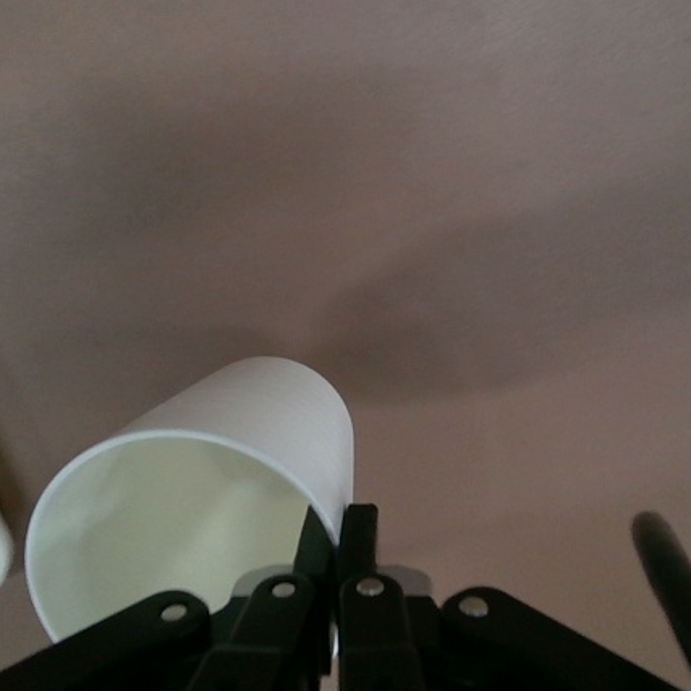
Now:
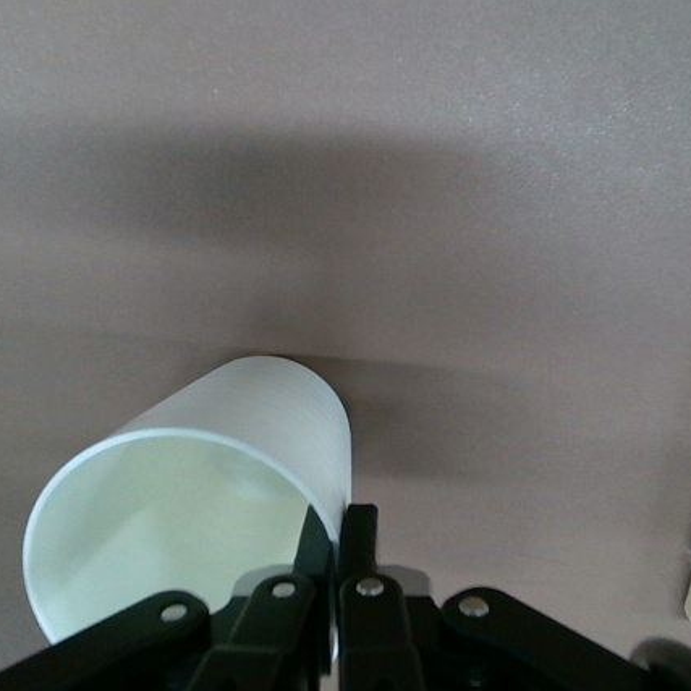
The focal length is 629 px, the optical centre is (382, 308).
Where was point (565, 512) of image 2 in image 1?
out of view
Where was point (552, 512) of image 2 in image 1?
out of view
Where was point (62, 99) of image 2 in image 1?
out of view
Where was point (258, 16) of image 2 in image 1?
out of view
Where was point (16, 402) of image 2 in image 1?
[682, 363]
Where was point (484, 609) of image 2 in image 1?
on the gripper
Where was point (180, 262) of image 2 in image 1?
out of view
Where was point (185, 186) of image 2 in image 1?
out of view
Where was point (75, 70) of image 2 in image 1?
out of view
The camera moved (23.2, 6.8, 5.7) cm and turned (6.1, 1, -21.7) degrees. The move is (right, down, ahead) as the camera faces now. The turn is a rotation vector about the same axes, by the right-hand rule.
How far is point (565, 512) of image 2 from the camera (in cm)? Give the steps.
In image 1: out of view, so can't triangulate
Depth by eye ≈ 21.3 cm
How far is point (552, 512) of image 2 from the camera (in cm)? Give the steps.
In image 1: out of view, so can't triangulate
Depth by eye ≈ 21.3 cm
